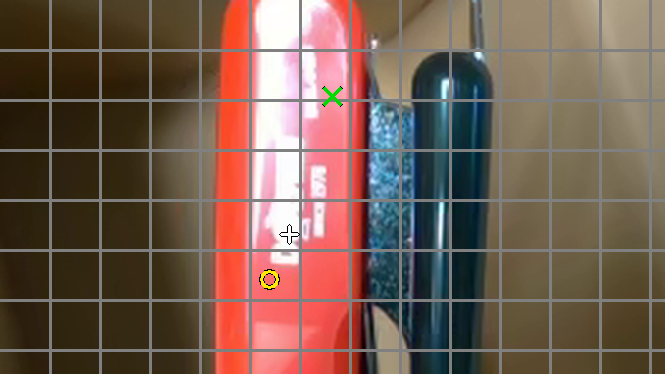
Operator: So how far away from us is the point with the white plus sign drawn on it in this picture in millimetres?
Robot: ~81mm
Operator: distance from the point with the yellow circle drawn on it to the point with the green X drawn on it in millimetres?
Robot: ~19mm
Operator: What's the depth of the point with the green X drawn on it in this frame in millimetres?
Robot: ~81mm
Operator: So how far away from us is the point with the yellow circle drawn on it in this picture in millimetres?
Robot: ~81mm
